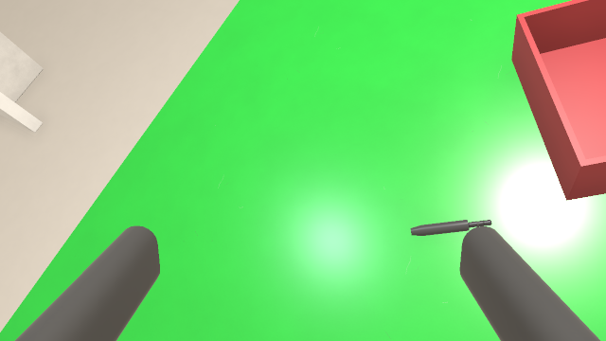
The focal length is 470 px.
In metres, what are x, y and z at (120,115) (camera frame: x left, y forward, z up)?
(0.708, 1.831, 0.215)

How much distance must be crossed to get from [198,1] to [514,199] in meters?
1.961

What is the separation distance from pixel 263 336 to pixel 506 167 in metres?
0.196

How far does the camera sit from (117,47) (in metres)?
2.037

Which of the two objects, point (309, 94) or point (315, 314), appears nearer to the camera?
point (315, 314)

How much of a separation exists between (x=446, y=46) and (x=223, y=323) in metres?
0.269

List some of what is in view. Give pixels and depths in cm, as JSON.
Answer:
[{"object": "plug", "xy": [447, 227], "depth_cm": 30.1}]

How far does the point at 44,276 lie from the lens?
0.387m

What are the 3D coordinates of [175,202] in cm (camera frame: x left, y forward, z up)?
(10.3, 38.3, -2.6)

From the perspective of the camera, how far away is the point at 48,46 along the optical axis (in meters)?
2.197

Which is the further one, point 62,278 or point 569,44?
point 62,278

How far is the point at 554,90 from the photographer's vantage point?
0.281m

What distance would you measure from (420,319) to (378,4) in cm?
27.3

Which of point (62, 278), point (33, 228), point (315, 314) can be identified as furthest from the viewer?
point (33, 228)

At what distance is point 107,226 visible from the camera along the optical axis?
39.2 cm

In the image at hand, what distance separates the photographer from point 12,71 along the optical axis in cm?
201.7

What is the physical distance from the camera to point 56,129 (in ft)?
6.251

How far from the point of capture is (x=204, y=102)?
1.396 ft
